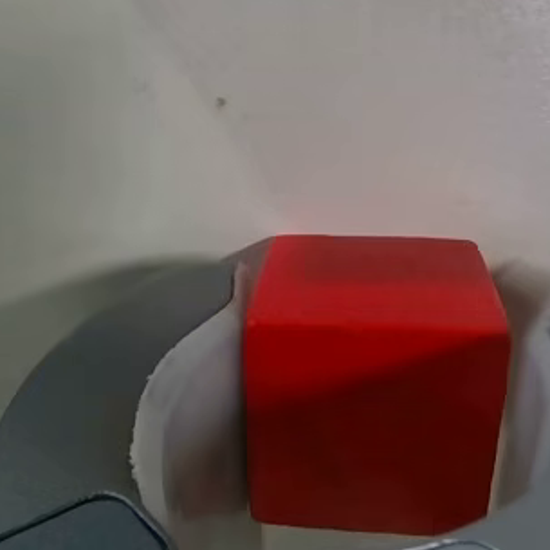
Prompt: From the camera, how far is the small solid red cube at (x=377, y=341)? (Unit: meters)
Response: 0.103 meters, roughly.

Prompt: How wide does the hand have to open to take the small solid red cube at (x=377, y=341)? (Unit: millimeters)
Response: Maybe 39 millimeters.

